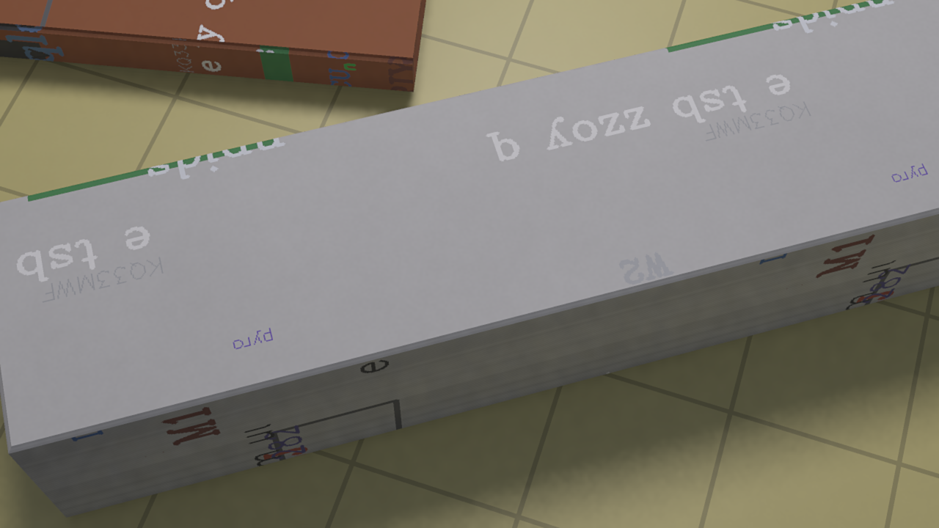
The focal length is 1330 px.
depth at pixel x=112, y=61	28.5 centimeters
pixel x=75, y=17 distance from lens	27.9 centimeters
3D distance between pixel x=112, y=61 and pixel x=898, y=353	17.4 centimeters
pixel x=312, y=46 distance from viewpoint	27.6 centimeters
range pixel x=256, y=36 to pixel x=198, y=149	2.7 centimeters
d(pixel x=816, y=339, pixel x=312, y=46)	11.9 centimeters
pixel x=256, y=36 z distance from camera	27.7 centimeters
